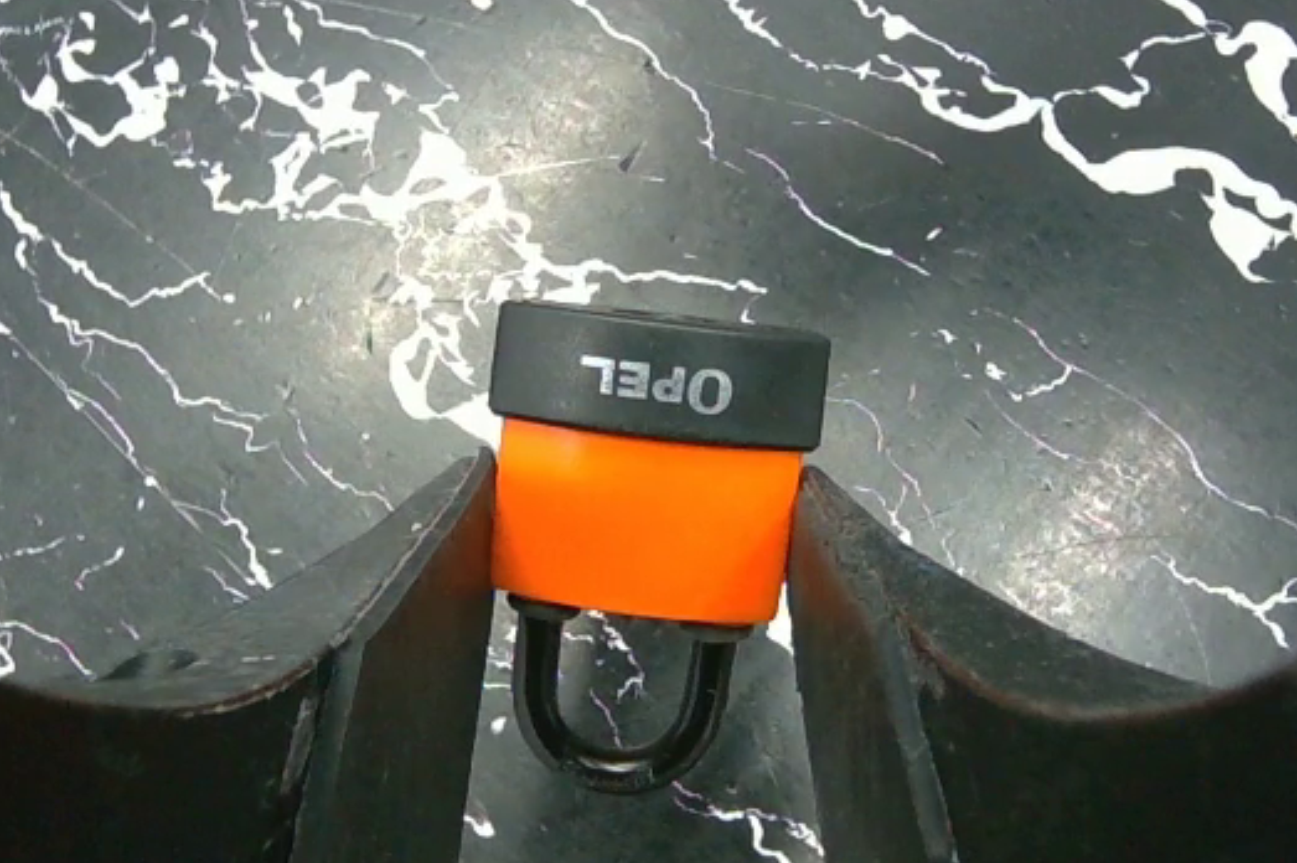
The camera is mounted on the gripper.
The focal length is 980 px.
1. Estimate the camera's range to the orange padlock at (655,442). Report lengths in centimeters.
12.8 centimeters.
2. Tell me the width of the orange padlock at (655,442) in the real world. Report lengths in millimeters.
39 millimeters.
